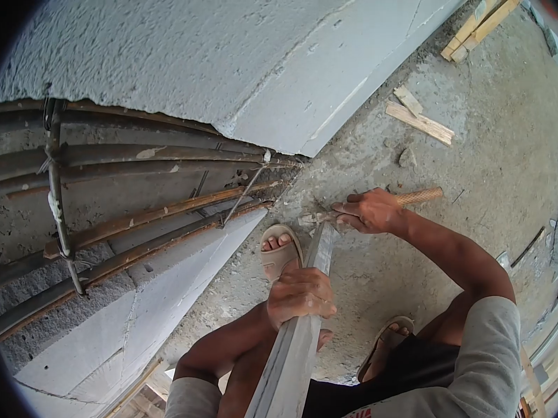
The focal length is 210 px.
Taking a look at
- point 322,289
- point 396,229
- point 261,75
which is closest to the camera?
point 261,75

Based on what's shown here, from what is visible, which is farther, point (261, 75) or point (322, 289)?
point (322, 289)

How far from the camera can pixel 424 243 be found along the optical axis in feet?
1.000

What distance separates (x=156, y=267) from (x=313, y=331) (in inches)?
7.67

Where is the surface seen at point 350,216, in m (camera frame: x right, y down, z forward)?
(0.145, 0.015, 0.419)

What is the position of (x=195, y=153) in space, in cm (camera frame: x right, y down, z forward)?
(-5.5, -3.6, 12.9)

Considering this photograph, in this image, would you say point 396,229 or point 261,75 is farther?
point 396,229

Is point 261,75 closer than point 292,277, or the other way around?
point 261,75

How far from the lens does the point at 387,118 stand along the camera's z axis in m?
0.435

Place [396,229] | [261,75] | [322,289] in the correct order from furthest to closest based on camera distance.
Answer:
[396,229] → [322,289] → [261,75]

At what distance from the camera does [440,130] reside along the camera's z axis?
38.3 cm

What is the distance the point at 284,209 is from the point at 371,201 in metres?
0.239

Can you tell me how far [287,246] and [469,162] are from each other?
54.1 centimetres

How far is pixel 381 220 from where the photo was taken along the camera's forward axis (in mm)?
373

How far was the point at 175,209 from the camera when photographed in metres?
0.159

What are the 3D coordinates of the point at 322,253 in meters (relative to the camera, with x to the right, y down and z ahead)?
(0.078, 0.080, 0.373)

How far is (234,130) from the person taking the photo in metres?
0.126

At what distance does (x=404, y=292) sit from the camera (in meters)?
0.493

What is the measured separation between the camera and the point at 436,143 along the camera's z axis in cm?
40.0

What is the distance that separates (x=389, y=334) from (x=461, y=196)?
439mm

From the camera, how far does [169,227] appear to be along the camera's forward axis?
28.0cm

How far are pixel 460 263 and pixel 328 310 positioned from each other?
23.8cm

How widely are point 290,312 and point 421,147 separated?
469mm
